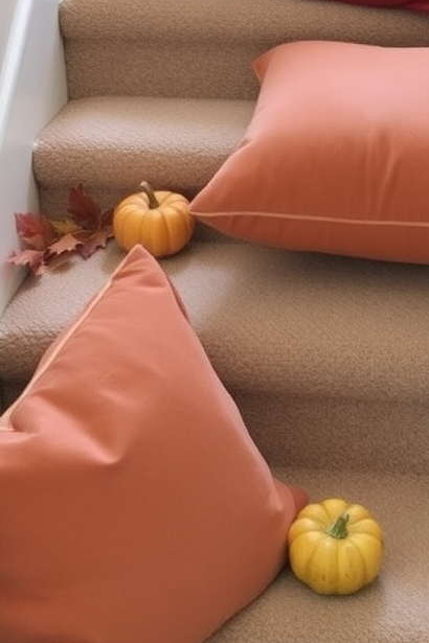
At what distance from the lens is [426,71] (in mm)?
1814

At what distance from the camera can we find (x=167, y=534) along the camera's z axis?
59.3 inches

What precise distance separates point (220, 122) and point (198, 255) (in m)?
0.25

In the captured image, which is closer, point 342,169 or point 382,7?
point 342,169

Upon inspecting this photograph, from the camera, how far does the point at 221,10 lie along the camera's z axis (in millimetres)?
2106

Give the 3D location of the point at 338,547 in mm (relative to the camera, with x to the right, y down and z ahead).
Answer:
(150, 269, 1597)

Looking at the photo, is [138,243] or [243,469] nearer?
[243,469]

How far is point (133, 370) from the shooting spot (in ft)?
5.06

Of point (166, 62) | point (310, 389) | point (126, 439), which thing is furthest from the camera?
point (166, 62)

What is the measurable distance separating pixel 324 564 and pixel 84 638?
0.31 metres

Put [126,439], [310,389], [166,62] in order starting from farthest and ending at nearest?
[166,62], [310,389], [126,439]

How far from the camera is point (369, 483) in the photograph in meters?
1.82

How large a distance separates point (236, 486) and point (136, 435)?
0.49ft

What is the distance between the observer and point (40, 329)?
183cm

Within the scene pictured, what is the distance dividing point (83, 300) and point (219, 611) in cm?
51

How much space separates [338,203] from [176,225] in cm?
30

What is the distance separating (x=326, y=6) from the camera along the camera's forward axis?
209cm

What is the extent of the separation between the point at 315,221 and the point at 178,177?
32cm

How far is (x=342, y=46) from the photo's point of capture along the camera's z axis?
77.0 inches

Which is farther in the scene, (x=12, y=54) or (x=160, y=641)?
(x=12, y=54)

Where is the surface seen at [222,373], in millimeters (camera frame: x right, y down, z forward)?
(11, 69, 1755)

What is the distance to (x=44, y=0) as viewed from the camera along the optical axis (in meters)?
2.06

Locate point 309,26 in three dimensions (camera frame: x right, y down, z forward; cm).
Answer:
(16, -49, 208)
